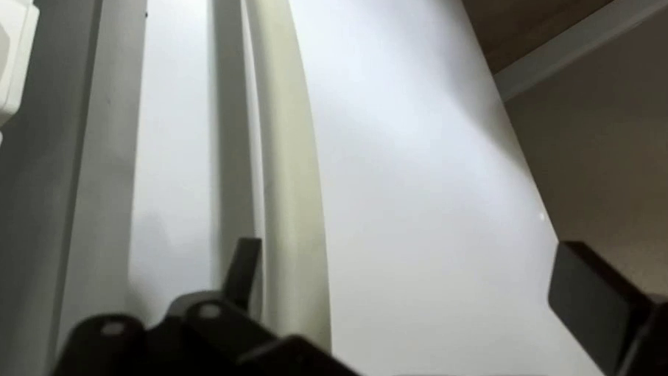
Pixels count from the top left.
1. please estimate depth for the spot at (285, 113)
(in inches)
9.3 in.
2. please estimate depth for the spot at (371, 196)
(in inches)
14.7 in.
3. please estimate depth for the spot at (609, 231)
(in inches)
44.1 in.
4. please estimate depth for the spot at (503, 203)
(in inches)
26.1 in.
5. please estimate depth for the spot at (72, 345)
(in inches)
3.9 in.
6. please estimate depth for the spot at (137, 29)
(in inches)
10.5 in.
